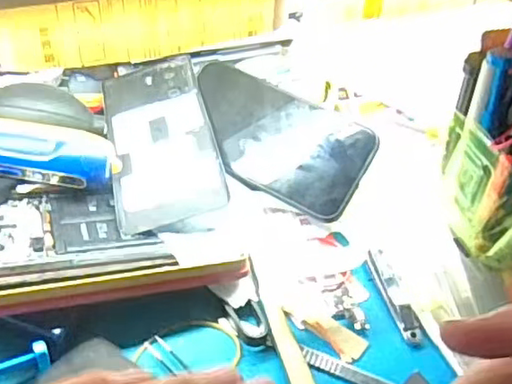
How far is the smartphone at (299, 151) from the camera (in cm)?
43.2
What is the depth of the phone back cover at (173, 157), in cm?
42.8
